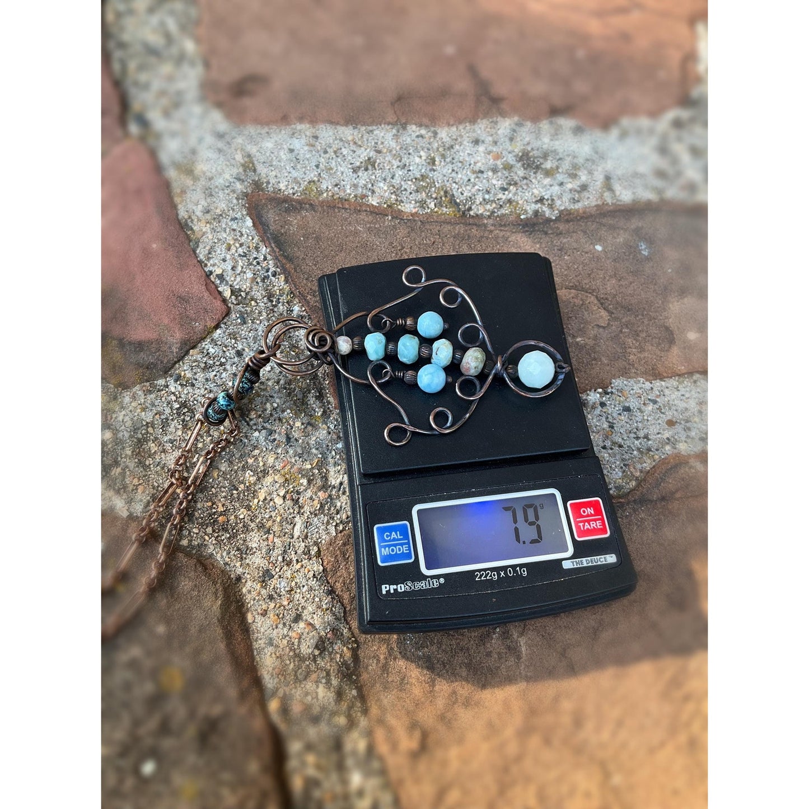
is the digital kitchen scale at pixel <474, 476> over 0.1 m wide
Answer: No.
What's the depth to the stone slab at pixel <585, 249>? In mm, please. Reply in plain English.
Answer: The distance from the camera to the stone slab at pixel <585, 249> is 312 mm.
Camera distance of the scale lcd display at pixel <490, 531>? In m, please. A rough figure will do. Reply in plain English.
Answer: Seen from the camera, the scale lcd display at pixel <490, 531> lies at a depth of 0.24 m.
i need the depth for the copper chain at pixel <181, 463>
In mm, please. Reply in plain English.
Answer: The camera is separated from the copper chain at pixel <181, 463> by 264 mm.
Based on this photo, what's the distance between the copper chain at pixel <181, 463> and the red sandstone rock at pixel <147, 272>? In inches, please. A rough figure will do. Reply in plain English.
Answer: A string stretched from the copper chain at pixel <181, 463> to the red sandstone rock at pixel <147, 272> would measure 3 in.
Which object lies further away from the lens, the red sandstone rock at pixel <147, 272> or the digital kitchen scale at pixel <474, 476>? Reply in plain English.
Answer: Of the red sandstone rock at pixel <147, 272> and the digital kitchen scale at pixel <474, 476>, the one farther from the camera is the red sandstone rock.
